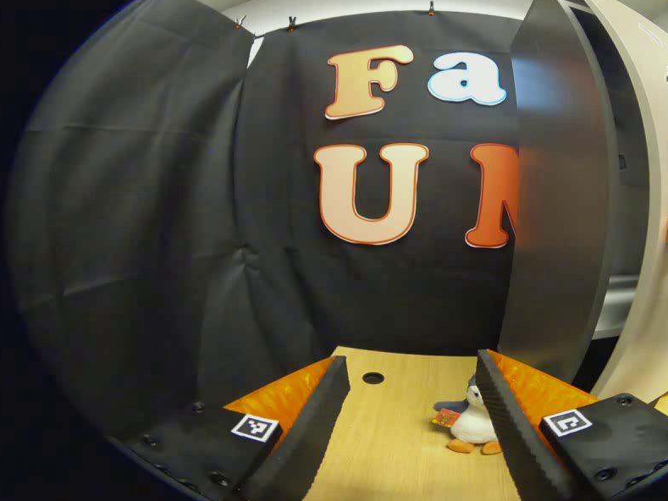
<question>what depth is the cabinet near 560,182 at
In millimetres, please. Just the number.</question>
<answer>272</answer>
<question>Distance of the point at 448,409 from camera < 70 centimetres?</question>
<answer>yes</answer>
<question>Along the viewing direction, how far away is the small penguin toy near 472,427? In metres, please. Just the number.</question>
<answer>0.332</answer>
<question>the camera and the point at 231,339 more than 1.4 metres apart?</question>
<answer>no</answer>
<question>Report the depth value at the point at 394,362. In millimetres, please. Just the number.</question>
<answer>713</answer>
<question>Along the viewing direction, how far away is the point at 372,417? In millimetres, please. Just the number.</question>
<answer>485</answer>
